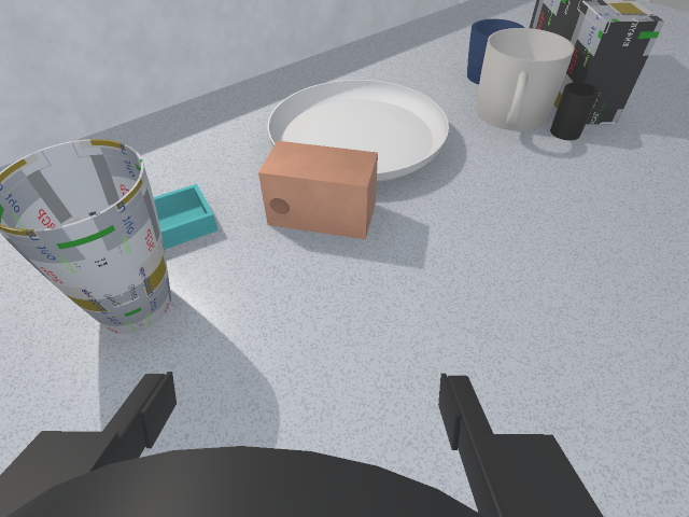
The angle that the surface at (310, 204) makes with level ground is 90 degrees.
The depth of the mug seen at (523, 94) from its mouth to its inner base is 3.3 in.
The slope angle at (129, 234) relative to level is 84 degrees.
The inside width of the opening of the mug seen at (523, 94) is 3.6 in.
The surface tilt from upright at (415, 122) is 89 degrees.
